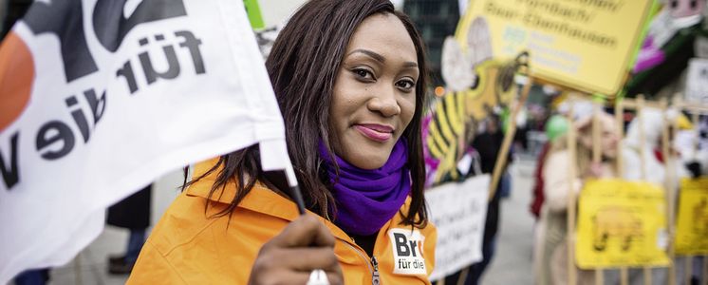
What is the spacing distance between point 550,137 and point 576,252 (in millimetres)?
3522

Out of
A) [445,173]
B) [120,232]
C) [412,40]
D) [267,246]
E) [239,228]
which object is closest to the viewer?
[267,246]

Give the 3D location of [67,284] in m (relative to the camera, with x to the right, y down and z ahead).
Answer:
(-2.49, 1.23, 4.49)

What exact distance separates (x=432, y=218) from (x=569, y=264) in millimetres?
1065

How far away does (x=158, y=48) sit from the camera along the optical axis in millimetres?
940

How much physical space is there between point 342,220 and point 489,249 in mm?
3462

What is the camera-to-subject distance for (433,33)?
36.1 m

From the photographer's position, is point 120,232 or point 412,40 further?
point 120,232

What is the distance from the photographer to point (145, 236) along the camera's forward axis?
4961 mm

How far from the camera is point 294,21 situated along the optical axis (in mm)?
1396

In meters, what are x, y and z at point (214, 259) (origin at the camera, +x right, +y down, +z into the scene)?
(-0.31, 0.26, 1.15)

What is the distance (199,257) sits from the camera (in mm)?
1135

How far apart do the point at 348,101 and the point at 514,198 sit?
10.8 metres

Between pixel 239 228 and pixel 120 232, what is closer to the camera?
pixel 239 228

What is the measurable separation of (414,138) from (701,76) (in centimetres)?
418

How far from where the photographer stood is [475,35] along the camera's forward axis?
3117 mm

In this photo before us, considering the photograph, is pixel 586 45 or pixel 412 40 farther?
pixel 586 45

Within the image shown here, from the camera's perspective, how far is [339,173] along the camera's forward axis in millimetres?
1290

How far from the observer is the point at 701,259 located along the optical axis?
493cm

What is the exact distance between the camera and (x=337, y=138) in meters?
1.32

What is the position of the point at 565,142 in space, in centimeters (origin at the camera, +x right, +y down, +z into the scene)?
(161, 0, 395)

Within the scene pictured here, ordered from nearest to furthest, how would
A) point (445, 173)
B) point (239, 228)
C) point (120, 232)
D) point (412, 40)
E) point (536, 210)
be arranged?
point (239, 228)
point (412, 40)
point (445, 173)
point (536, 210)
point (120, 232)

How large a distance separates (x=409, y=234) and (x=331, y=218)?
1.19ft
